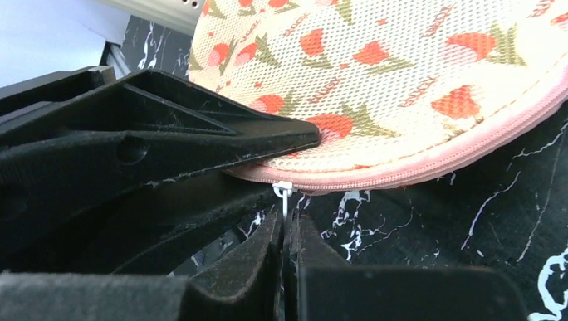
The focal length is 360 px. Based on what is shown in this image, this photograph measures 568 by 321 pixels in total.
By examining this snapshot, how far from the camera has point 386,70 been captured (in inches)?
6.80

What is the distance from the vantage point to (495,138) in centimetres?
11.8

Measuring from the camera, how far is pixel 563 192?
169 millimetres

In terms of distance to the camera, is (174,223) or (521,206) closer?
(174,223)

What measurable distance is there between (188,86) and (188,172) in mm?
51

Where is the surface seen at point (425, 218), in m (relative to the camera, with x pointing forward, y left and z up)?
(0.220, -0.089, -0.037)

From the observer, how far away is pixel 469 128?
0.394 feet

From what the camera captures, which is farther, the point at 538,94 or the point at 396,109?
the point at 396,109

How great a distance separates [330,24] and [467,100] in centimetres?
11.0

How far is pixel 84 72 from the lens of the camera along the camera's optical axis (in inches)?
5.82

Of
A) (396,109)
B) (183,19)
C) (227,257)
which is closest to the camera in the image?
(227,257)

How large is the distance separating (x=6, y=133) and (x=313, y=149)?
0.099 metres

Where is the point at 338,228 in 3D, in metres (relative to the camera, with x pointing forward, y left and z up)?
(0.269, -0.042, -0.052)

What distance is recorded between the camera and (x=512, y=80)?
127 millimetres

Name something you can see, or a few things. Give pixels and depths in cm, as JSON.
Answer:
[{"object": "laundry bag", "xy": [418, 63], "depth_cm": 16.6}]

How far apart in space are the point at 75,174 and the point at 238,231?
263mm

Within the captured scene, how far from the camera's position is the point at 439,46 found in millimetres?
167

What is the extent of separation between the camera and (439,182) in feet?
0.710
